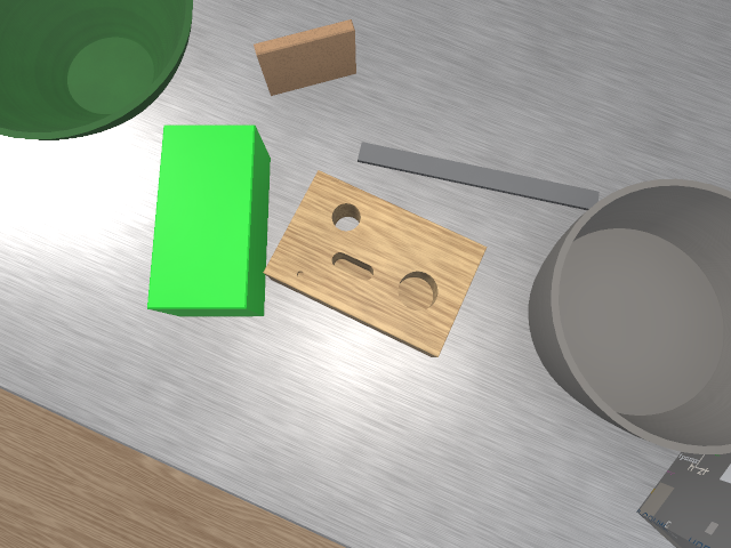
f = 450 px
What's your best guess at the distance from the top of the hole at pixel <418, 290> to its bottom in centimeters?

approx. 2 cm

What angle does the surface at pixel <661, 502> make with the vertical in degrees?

approx. 0 degrees

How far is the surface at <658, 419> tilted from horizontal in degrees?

approx. 77 degrees

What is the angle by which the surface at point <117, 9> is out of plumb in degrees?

approx. 43 degrees

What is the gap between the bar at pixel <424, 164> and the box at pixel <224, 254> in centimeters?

approx. 6 cm

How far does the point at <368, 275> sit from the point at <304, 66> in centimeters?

approx. 15 cm

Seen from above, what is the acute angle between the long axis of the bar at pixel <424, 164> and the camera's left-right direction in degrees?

approx. 13 degrees

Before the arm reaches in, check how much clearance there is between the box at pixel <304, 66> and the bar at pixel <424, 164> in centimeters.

approx. 5 cm

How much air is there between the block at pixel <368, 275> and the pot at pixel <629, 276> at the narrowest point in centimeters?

approx. 3 cm

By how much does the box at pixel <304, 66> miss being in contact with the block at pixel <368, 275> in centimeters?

approx. 8 cm

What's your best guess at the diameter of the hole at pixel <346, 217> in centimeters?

approx. 2 cm

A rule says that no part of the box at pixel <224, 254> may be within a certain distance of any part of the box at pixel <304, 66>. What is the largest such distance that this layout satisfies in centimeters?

approx. 5 cm

